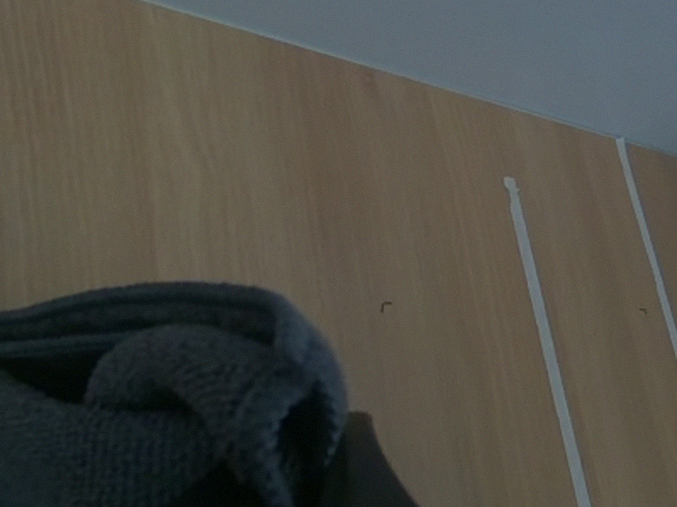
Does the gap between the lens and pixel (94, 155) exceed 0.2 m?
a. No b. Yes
b
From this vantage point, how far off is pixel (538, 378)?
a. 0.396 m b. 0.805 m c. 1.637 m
a
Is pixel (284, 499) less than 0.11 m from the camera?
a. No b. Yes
b
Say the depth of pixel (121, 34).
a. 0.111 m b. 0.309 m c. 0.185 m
b
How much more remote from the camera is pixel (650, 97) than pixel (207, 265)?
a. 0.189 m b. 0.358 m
a
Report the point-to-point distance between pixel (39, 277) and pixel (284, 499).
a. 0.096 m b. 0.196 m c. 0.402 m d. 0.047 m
b
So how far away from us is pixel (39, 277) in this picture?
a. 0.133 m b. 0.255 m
b
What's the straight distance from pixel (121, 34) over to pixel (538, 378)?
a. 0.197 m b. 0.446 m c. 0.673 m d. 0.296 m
d
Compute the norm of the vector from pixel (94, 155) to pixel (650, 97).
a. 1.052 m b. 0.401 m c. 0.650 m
b
